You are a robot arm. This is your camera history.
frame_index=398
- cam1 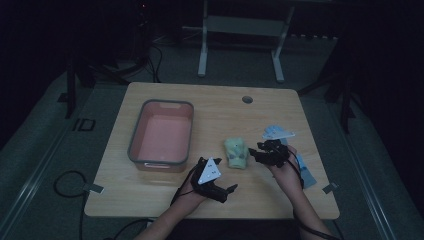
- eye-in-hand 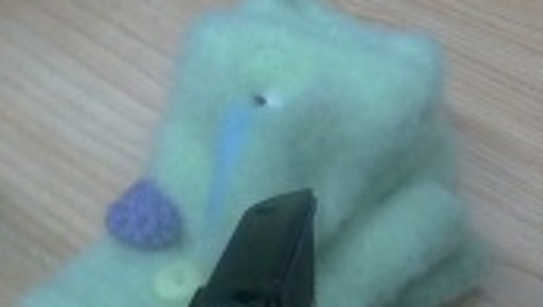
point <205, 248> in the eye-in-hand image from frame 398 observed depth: 15cm.
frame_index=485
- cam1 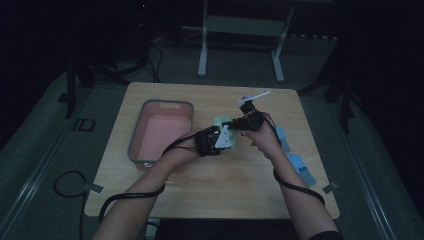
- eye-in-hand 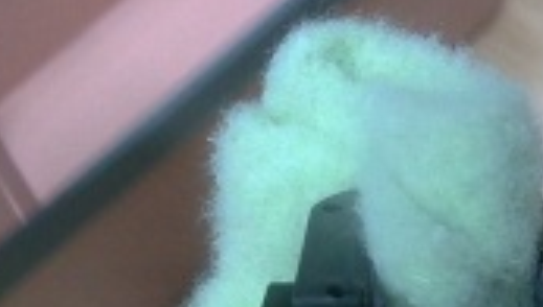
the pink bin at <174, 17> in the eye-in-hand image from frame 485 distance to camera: 37cm.
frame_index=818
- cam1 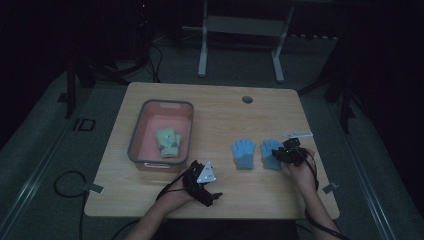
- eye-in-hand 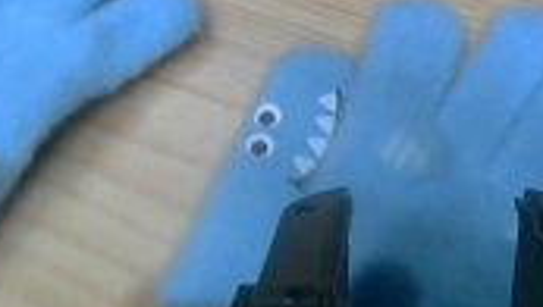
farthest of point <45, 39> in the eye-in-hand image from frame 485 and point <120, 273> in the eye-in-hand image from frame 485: Point <45, 39> in the eye-in-hand image from frame 485.
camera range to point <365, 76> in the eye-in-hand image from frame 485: 9cm.
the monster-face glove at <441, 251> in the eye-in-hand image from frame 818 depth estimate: 10cm.
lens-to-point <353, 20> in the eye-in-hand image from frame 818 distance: 16cm.
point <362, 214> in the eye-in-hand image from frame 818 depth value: 10cm.
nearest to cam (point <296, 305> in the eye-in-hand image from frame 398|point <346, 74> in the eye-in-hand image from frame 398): Point <296, 305> in the eye-in-hand image from frame 398.
